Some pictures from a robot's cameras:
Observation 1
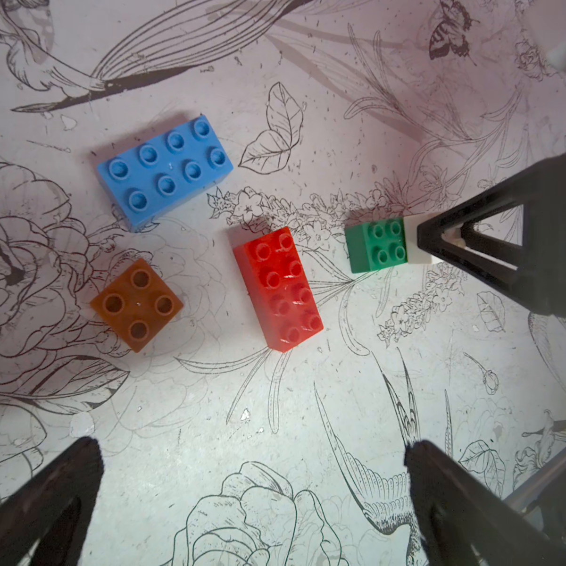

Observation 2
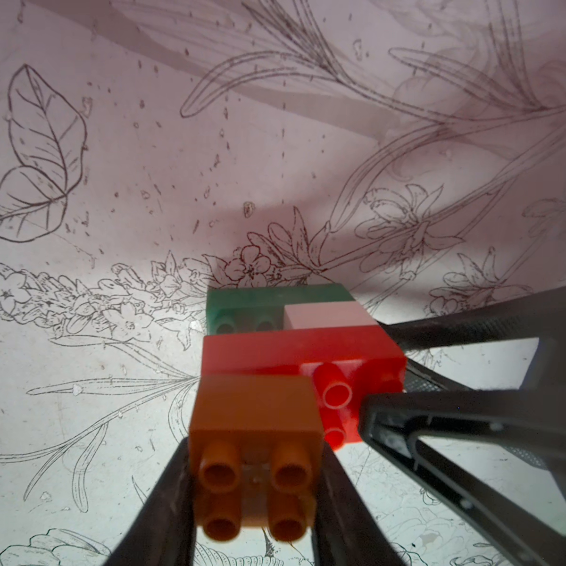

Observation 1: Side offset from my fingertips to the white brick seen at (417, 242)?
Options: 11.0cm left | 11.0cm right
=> 11.0cm right
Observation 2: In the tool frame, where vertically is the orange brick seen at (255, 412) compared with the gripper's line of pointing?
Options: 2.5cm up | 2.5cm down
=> 2.5cm up
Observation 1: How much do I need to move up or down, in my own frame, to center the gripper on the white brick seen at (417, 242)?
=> 1.1cm up.
